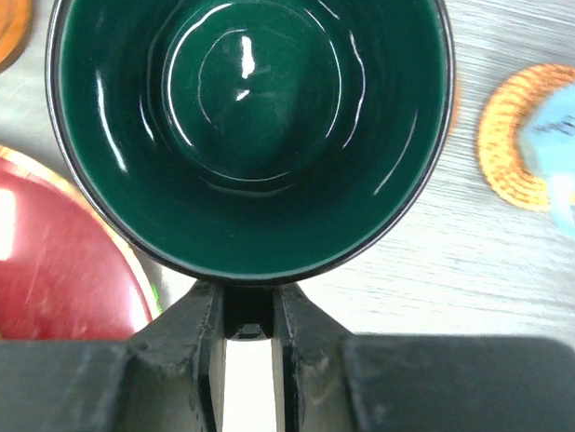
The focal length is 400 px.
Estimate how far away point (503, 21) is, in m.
0.291
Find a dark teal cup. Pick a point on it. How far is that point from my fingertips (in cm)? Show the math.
Where the fingertips would meet: at (250, 274), depth ~ 14.9 cm
Dark teal cup: at (250, 111), depth ~ 14.0 cm
Forward = object depth - fingertip depth = 14.0 - 14.9 = -0.9 cm
Right of the fingertips ~ 0.0 cm
Down from the fingertips ~ -5.8 cm
Distance = sqrt(forward**2 + right**2 + down**2) = sqrt((-0.9)**2 + 0.0**2 + (-5.8)**2) = 5.9 cm
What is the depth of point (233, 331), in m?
0.118
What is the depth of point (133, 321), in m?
0.289
